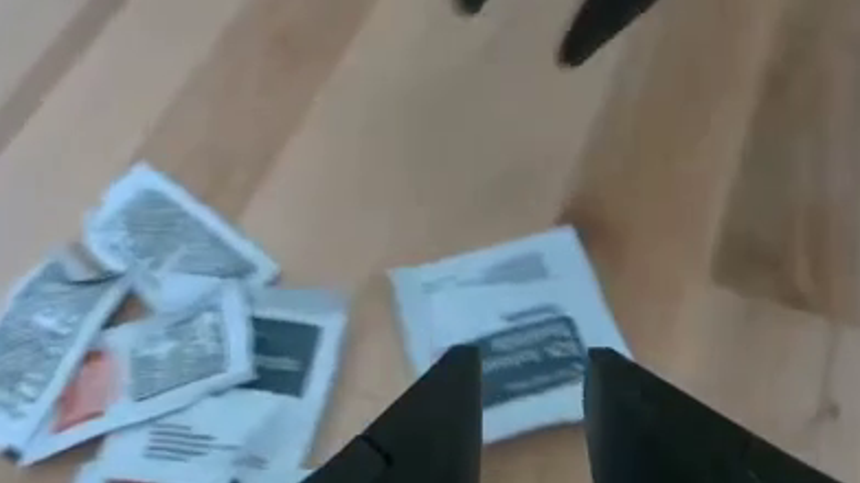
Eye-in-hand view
How far must the end effector move forward until its tips are level with the white antiseptic packet at 505,297? Use mm.
Answer:
75mm
